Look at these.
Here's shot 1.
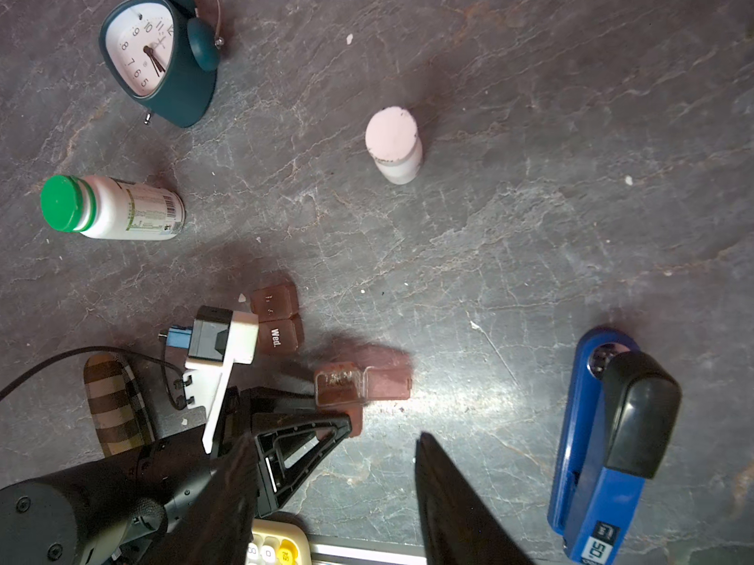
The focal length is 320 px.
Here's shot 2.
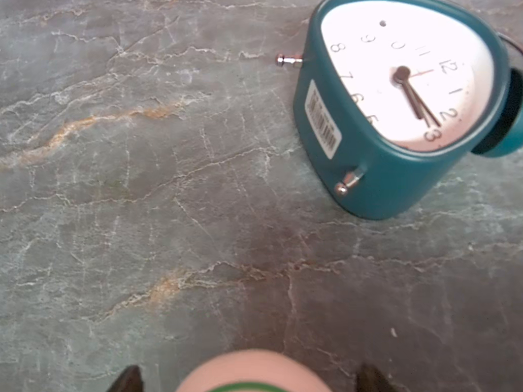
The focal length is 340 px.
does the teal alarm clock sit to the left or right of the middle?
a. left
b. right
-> b. right
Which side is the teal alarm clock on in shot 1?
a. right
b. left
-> b. left
